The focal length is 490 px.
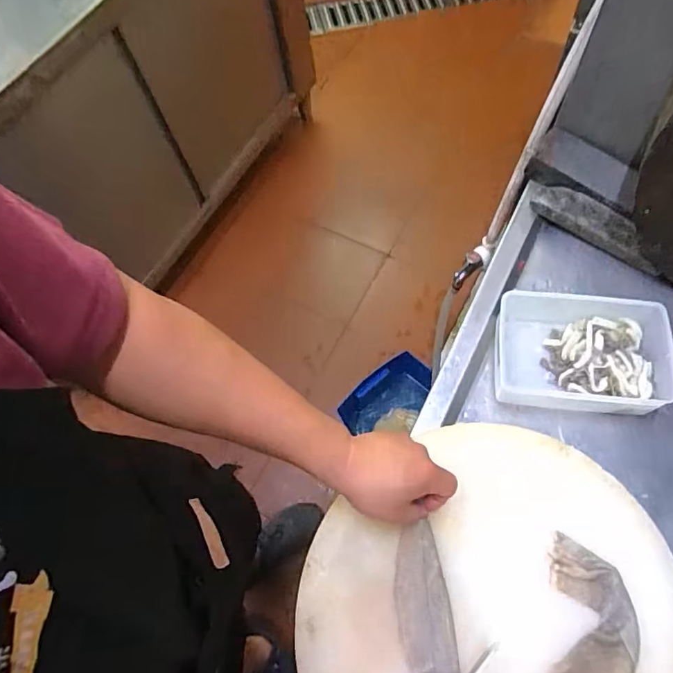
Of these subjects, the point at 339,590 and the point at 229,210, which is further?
the point at 229,210

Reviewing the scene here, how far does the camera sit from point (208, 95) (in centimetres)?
148.6

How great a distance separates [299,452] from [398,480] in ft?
0.31

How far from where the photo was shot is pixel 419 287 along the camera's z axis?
1682 mm

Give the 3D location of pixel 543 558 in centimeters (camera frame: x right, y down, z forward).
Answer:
(21.7, 23.3, 48.6)

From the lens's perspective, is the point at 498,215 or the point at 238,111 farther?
the point at 238,111

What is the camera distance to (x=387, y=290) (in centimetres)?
167.1

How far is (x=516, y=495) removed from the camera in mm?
510

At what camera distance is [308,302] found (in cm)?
168.7

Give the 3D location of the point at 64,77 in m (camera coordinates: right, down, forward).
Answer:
(-0.647, -0.615, 1.264)

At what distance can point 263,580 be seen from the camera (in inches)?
49.80

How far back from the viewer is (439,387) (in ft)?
2.00

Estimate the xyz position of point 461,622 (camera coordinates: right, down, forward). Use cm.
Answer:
(12.8, 29.4, 47.9)

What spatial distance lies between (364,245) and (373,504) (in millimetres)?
1379

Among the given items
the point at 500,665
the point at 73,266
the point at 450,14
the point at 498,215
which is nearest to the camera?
the point at 73,266

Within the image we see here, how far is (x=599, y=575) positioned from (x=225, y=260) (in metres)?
1.50

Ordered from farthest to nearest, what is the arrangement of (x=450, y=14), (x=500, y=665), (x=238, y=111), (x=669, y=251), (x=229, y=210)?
(x=450, y=14)
(x=229, y=210)
(x=238, y=111)
(x=669, y=251)
(x=500, y=665)

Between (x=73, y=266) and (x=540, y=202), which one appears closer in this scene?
(x=73, y=266)

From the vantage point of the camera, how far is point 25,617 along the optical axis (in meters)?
0.24

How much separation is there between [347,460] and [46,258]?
0.27 m

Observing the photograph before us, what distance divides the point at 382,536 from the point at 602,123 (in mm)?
726

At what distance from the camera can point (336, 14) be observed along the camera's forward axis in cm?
235.9

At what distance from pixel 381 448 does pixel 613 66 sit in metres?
0.66
